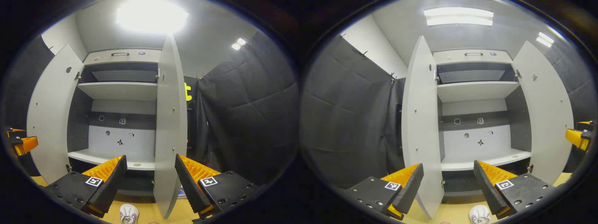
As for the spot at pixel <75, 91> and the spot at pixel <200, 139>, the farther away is the spot at pixel <200, 139>.
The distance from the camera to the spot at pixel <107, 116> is 672 mm.
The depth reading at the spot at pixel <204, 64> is 1199 mm.
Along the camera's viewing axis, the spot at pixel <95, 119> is 654 mm out.
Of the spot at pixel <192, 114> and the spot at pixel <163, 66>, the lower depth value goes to the spot at pixel <163, 66>.
